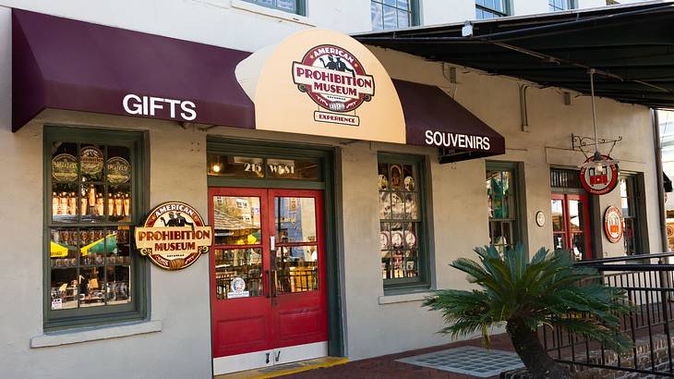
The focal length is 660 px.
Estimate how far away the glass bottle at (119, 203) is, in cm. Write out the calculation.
Edges: (119, 192), (119, 217)
True size ≈ 26.3 cm
Size in pixels = 217 − 192 = 25 px
Distance = focal length × true size ÷ size in pixels = 660 × 26.3 ÷ 25 = 694.3 cm
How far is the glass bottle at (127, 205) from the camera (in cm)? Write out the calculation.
Edges: (126, 193), (126, 216)
True size ≈ 25.1 cm
Size in pixels = 216 − 193 = 23 px
Distance = focal length × true size ÷ size in pixels = 660 × 25.1 ÷ 23 = 720.3 cm
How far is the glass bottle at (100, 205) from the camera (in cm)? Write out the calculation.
Edges: (100, 194), (99, 216)
True size ≈ 22.7 cm
Size in pixels = √((100 − 99)² + (216 − 194)²) = 22 px
Distance = focal length × true size ÷ size in pixels = 660 × 22.7 ÷ 22 = 681.0 cm
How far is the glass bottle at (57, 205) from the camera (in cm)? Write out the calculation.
Edges: (56, 192), (57, 215)
True size ≈ 22.9 cm
Size in pixels = √((57 − 56)² + (215 − 192)²) = 23 px
Distance = focal length × true size ÷ size in pixels = 660 × 22.9 ÷ 23 = 657.1 cm
